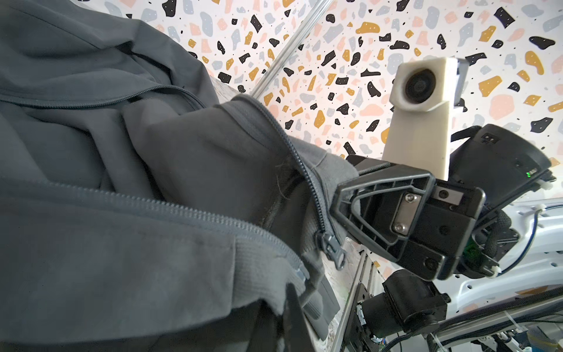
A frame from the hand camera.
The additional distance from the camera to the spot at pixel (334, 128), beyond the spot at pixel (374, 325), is 36.9 cm.
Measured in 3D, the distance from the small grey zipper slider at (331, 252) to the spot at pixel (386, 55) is 78.3 cm.
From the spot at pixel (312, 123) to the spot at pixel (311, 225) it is 72.5 cm.
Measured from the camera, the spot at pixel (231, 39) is 63.6 cm away.
